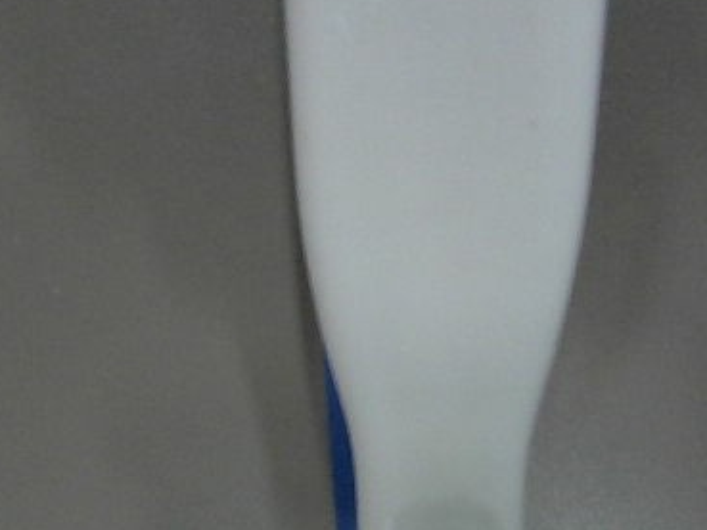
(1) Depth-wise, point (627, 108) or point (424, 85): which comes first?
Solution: Closer: point (424, 85)
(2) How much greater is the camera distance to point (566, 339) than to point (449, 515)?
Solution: It's 5.2 cm farther away.
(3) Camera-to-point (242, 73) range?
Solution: I'd say 16.6 cm.
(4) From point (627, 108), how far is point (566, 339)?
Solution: Around 4.7 cm, point to point.
